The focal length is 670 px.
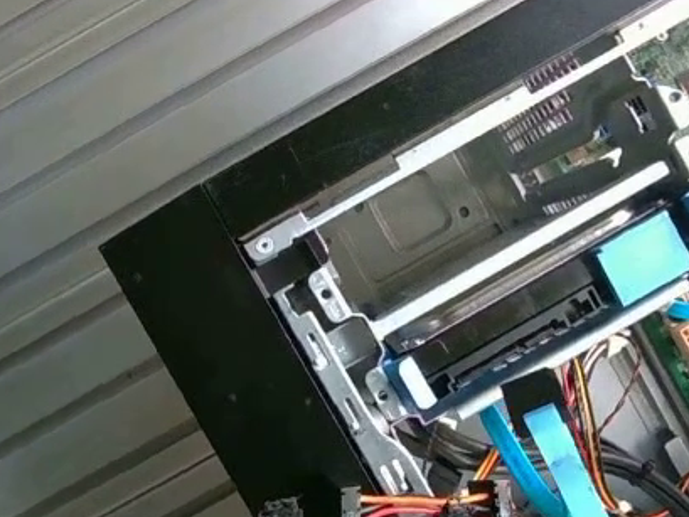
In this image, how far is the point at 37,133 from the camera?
1.203ft

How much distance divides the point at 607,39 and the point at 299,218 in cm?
10.6

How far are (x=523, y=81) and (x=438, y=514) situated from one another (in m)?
0.126

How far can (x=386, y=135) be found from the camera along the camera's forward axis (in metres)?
0.194

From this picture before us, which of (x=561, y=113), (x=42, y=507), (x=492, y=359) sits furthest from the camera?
(x=42, y=507)

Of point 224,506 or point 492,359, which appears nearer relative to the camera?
point 492,359

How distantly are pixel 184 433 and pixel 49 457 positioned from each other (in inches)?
3.05

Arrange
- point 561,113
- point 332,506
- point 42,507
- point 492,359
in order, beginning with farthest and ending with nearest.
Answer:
point 42,507 → point 561,113 → point 492,359 → point 332,506

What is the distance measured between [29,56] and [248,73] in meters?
0.123

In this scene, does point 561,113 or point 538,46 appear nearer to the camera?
point 538,46

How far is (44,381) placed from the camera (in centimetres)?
36.5

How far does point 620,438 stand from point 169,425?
0.253 meters

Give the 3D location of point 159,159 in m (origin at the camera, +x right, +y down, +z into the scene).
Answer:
(-0.103, -0.055, 0.369)

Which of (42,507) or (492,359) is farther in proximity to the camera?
(42,507)

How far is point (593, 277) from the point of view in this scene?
8.55 inches

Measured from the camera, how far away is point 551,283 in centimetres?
21.7

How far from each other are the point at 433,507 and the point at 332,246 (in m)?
0.197

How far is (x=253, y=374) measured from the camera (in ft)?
0.630

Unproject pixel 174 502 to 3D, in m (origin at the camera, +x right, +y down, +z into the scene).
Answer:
(-0.096, 0.138, 0.367)

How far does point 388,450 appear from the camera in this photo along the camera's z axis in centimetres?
19.9

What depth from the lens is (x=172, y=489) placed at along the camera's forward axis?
1.205ft

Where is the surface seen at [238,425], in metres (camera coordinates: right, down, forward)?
(-0.031, 0.049, 0.192)

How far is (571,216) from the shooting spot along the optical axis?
21.7cm
